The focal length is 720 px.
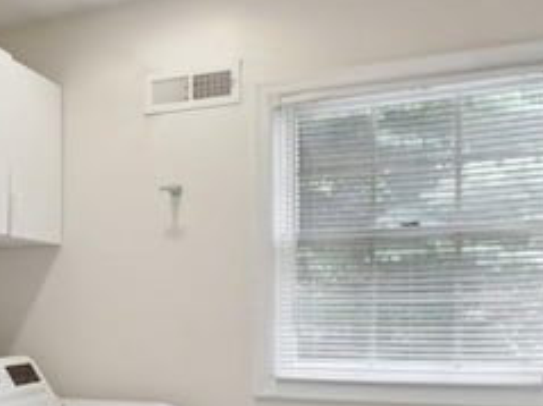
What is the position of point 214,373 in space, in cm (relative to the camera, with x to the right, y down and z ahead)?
(-22, 64, 270)

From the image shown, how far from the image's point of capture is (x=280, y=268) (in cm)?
273

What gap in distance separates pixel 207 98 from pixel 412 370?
123 centimetres

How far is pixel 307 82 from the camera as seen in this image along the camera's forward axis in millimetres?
2759

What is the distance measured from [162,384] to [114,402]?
20 cm

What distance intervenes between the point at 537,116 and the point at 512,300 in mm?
598

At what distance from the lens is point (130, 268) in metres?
2.82

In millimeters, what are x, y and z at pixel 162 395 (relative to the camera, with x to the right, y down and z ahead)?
(-418, 747, 2732)

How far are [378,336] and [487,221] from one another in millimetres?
520

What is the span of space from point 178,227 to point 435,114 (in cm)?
98

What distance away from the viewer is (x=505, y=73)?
262cm

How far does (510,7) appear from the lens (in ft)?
8.72

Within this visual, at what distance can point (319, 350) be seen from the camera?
2.69 metres

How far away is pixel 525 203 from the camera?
2.60 metres

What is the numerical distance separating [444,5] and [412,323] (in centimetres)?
108

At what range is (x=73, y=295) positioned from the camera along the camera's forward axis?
2.86 m

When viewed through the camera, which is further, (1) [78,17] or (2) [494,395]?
(1) [78,17]

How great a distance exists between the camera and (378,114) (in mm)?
2743

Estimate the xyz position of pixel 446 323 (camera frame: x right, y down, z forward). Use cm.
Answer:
(56, 41, 261)
